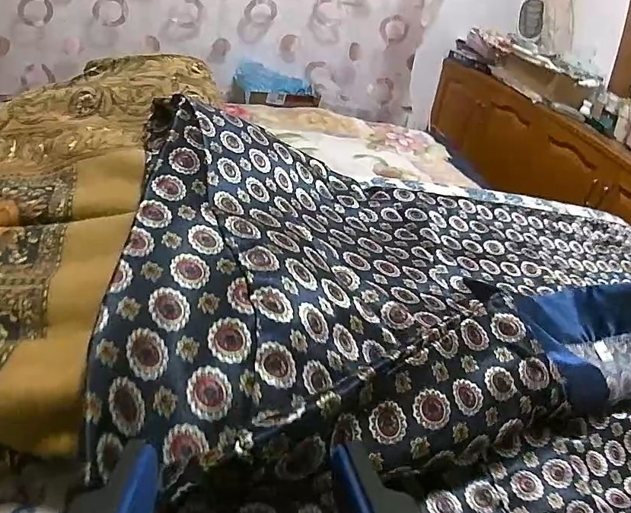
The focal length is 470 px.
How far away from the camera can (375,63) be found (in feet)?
6.972

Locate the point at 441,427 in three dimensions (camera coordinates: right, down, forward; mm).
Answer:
(48, 60, 159)

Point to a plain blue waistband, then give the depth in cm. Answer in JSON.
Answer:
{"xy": [624, 313], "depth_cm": 26.8}

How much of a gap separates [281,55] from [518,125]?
1.072 m

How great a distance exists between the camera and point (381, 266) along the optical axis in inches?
10.42

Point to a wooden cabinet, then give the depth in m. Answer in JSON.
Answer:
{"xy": [594, 161], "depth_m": 1.455}

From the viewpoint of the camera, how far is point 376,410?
154mm

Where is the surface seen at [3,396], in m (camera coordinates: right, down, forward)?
(-0.092, 0.039, 0.112)

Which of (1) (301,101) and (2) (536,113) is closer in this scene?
(2) (536,113)

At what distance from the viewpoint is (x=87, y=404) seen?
0.390 ft

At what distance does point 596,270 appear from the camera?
37.3 cm

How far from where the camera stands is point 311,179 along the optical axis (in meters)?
0.303

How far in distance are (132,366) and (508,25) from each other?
273.4 centimetres

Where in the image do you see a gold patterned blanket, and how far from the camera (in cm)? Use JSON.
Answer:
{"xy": [23, 253], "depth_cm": 18.8}

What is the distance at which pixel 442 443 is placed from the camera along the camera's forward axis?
0.158 meters

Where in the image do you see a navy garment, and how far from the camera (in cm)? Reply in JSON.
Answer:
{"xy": [404, 283], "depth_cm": 26.1}

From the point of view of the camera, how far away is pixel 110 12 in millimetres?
1651

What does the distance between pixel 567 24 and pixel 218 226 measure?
2.387 meters

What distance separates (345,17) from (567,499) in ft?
7.149

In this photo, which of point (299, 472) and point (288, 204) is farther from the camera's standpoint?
point (288, 204)

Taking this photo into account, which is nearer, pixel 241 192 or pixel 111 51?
pixel 241 192
